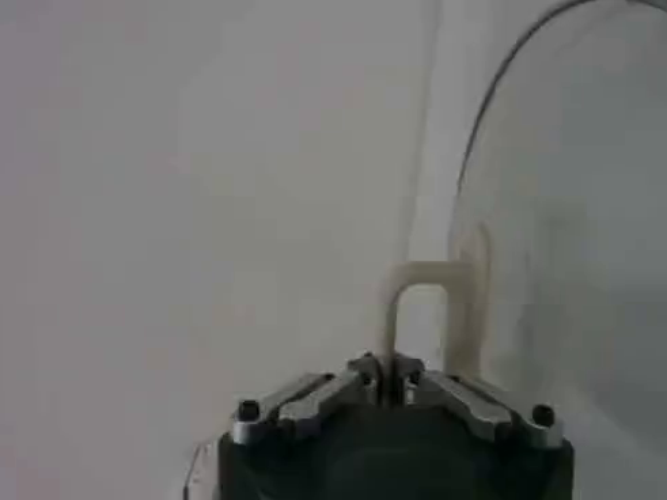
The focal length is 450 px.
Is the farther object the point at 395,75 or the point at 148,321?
the point at 148,321

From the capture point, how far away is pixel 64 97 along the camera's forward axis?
0.461 meters

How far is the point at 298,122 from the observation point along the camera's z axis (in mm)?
478

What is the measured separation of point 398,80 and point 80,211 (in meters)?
0.363

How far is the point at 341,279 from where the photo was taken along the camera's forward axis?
519 mm

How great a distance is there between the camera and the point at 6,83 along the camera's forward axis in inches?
17.93

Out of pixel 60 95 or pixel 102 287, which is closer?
pixel 60 95

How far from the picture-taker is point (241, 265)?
1.667ft

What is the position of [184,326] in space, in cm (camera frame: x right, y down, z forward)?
(-16.9, 8.7, 52.0)

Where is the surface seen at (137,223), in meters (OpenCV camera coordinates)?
(-0.208, -0.028, 0.491)

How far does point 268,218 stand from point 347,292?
12.4cm

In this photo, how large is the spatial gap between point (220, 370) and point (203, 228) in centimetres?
16.8

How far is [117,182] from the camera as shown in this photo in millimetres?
481

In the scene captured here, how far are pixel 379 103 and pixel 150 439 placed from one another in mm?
474

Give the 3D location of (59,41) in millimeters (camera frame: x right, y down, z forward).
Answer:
(-265, -202, 449)

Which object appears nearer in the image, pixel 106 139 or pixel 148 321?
pixel 106 139

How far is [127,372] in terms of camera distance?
52.8 centimetres

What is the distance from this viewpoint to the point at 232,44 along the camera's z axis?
0.458 meters

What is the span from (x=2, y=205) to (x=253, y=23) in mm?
319

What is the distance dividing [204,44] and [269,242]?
21.2 cm

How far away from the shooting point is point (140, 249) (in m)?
0.498
